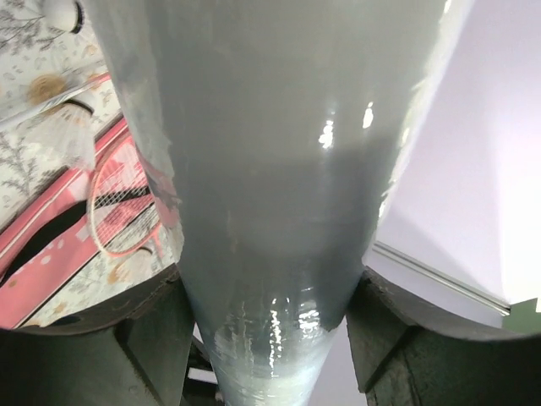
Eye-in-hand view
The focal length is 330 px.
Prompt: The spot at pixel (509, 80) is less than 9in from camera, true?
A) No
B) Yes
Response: A

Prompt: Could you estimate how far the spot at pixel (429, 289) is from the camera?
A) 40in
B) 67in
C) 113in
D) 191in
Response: A

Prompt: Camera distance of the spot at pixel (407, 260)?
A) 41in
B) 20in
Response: A

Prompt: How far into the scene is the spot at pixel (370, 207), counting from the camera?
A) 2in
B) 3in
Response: B

